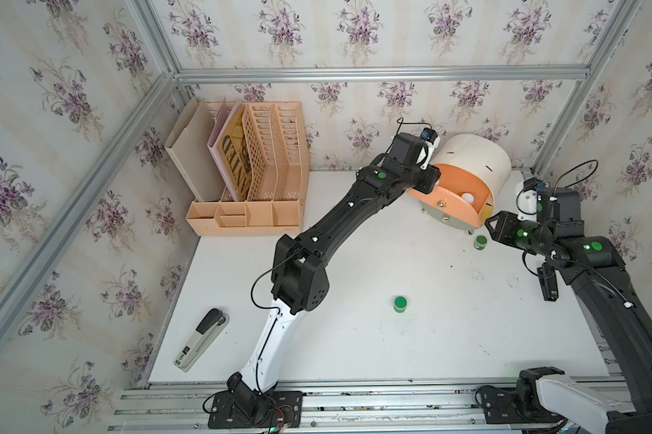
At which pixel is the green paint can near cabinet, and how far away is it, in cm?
(479, 244), 100.2 cm
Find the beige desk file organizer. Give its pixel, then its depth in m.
(265, 163), 1.217 m
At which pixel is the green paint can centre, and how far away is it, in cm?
(400, 302), 88.1 cm
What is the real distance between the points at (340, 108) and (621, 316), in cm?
89.7
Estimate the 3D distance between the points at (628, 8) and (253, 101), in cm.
104.9
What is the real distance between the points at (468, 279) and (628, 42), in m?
0.747
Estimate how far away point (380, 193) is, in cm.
64.2
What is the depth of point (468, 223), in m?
0.858
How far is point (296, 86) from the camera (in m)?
1.035
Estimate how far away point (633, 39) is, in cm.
83.9
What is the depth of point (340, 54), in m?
0.952
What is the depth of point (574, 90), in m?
1.021
